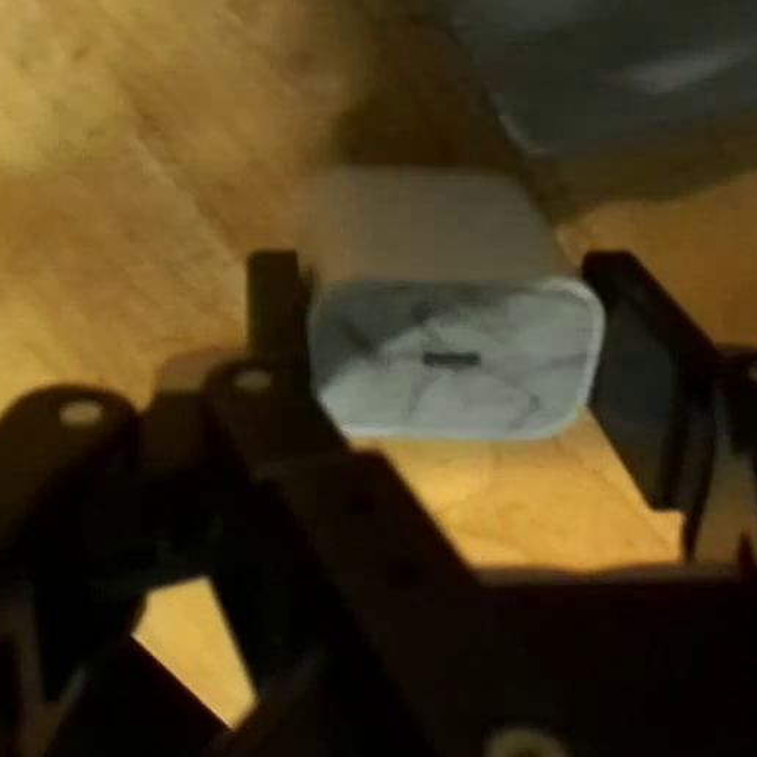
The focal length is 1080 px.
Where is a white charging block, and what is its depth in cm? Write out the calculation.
Location: (455, 314)
Opposite edges: (313, 300), (602, 308)
Apparent size = √((602 − 313)² + (308 − 300)²) = 289 px
True size ≈ 3.9 cm
Depth = focal length × true size / apparent size = 1080 × 3.9 / 289 = 14.6 cm
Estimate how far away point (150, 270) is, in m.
0.244
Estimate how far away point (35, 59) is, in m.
0.208
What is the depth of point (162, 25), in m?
0.194
